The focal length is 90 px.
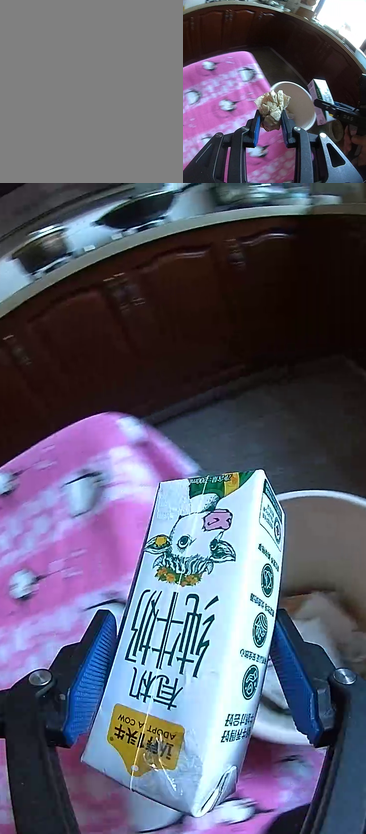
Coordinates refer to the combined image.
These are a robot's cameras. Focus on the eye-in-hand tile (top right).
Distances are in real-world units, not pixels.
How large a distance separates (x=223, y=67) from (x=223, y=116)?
15.0 centimetres

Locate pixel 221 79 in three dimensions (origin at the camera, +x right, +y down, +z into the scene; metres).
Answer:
(-0.159, -0.035, 0.226)

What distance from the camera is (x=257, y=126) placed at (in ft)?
0.271

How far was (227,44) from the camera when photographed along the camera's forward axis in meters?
0.906

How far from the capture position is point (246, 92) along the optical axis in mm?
248

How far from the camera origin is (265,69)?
116.7 centimetres

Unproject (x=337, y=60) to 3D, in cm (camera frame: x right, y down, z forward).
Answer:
(71.6, -34.8, 74.9)

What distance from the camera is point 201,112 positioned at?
16.7 cm

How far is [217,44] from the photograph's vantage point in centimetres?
80.2

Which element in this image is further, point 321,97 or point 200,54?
point 200,54

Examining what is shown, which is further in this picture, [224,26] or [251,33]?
[251,33]

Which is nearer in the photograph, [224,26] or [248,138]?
[248,138]

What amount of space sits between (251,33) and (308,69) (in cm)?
96.6

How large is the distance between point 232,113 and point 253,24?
46.85 inches

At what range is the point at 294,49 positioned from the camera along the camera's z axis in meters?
1.142

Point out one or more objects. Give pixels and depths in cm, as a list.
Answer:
- carton (321, 97): 19.3 cm
- white trash bin (301, 98): 51.2 cm
- crumpled beige paper ball (273, 107): 11.3 cm
- pink penguin cloth (201, 105): 17.5 cm

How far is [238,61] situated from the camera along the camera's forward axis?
10.32 inches

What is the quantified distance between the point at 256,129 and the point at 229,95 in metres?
0.185
